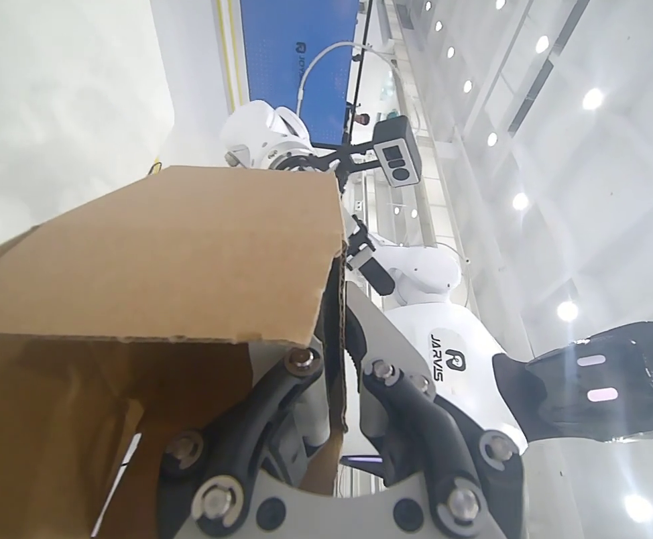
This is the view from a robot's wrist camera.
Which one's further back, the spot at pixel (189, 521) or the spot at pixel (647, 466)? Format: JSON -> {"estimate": "spot at pixel (647, 466)"}
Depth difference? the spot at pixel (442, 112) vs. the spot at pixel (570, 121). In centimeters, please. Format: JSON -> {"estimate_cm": 250}
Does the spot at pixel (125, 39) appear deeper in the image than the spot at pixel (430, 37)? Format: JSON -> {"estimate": false}
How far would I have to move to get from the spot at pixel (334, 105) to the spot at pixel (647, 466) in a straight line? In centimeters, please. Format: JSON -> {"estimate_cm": 498}
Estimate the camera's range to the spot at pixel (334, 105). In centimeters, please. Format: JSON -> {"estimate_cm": 314}
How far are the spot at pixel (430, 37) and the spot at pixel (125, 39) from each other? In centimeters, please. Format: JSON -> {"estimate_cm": 875}
